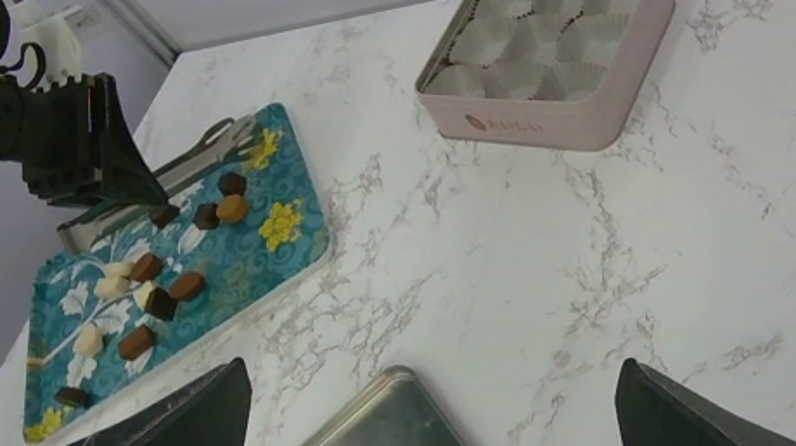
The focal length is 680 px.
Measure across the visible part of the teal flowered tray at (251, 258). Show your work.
True span ≈ 37.6 cm
Edges: (28, 359), (307, 173)
Span in pixels = √((307 - 28)² + (359 - 173)²) = 335 px
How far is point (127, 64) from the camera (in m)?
0.974
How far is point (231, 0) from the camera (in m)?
0.902
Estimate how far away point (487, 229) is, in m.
0.563
